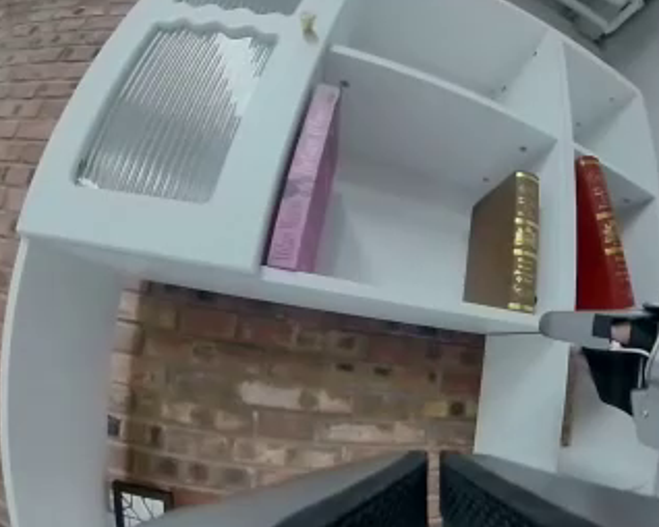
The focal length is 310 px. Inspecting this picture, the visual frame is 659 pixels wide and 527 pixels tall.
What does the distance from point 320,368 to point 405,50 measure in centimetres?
73.8

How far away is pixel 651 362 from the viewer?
126mm

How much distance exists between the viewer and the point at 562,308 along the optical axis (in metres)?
0.347

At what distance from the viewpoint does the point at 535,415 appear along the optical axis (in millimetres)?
356

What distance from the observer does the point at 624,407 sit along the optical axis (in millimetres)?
157

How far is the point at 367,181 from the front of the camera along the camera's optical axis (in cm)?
62.3

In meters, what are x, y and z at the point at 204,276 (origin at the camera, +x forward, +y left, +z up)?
(0.407, 0.158, -0.015)

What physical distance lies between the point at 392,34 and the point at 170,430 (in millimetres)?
942

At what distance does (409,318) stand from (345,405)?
248 mm

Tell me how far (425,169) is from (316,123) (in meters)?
0.322

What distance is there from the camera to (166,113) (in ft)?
1.174

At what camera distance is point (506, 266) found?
1.298 feet

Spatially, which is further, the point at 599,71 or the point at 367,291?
the point at 599,71

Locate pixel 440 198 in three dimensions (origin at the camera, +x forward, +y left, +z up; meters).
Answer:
(0.627, -0.225, 0.142)

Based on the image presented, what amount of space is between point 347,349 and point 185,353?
1.023 ft

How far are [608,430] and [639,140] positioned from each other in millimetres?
683

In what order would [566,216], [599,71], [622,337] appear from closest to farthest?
[622,337]
[566,216]
[599,71]

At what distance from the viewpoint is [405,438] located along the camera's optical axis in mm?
579

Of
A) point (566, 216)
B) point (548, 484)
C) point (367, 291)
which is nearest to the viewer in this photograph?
point (548, 484)

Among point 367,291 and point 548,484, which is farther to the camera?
point 367,291

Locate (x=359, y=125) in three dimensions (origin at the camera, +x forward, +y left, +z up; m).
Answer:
(0.543, -0.044, 0.243)

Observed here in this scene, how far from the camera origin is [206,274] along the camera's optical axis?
1.248 ft

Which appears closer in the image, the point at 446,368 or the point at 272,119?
the point at 272,119
